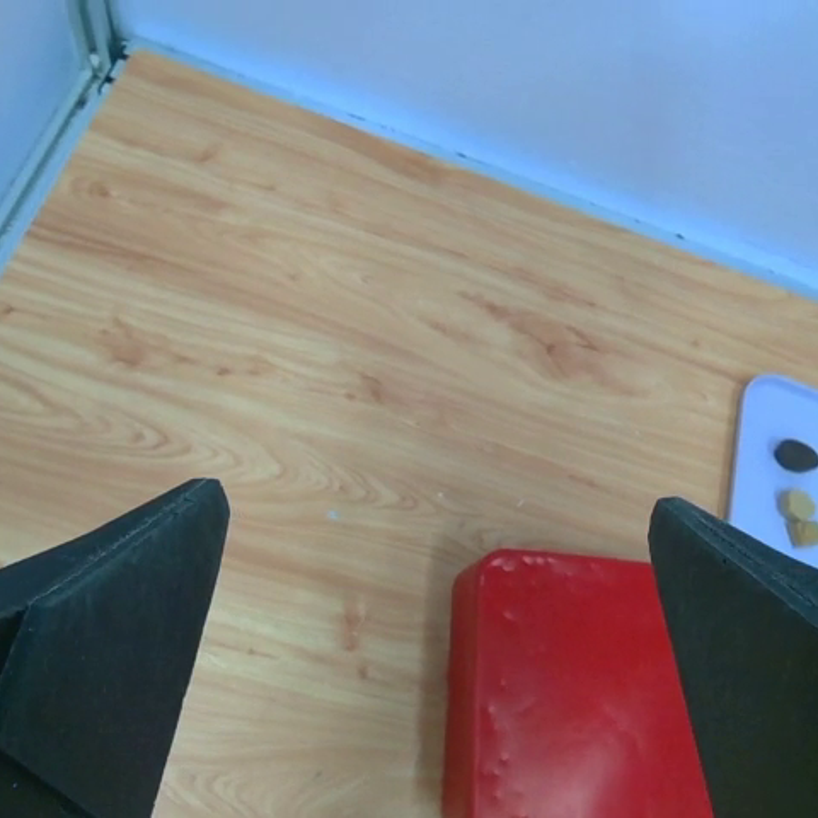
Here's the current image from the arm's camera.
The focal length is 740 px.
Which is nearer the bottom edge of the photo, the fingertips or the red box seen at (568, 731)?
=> the red box seen at (568, 731)
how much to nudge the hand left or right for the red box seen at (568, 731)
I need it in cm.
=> 7.9 centimeters right
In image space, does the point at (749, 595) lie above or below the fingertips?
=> below
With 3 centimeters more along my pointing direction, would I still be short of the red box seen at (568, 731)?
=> yes
